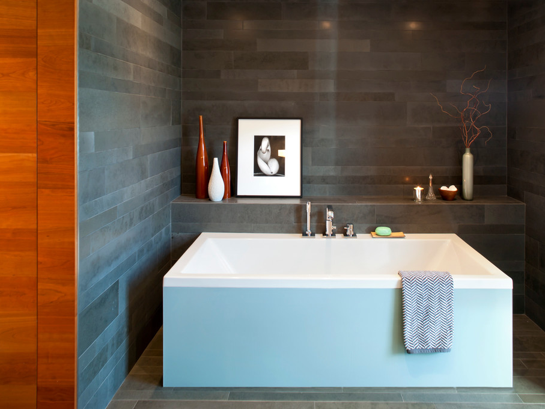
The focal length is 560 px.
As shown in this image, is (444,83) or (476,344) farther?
(444,83)

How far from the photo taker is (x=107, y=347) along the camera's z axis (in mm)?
2830

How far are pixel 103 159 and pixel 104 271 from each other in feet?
1.83

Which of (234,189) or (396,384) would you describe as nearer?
(396,384)

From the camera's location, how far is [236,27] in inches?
171

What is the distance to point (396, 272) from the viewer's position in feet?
13.0

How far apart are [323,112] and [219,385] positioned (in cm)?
231

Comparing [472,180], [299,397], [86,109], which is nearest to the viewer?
[86,109]

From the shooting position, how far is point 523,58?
406 cm

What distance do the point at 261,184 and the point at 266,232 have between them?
1.48ft

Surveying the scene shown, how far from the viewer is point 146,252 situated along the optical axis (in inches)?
139

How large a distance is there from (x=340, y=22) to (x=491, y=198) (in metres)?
1.81

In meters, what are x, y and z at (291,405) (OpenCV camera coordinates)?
(0.10, 1.03, 2.85)

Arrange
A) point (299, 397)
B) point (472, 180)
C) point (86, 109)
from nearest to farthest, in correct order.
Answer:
point (86, 109), point (299, 397), point (472, 180)

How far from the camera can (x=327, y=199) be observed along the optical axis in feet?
14.0

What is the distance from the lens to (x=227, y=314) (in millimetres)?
2953

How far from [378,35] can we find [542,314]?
93.1 inches

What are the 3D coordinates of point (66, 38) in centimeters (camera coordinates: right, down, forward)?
(-87, -70, 234)

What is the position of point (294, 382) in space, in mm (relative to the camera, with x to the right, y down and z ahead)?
(116, 953, 2981)

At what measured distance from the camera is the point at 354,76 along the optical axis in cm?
437

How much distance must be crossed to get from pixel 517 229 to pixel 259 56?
2.33m

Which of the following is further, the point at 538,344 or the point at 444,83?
the point at 444,83

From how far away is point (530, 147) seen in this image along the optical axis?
3.99 m
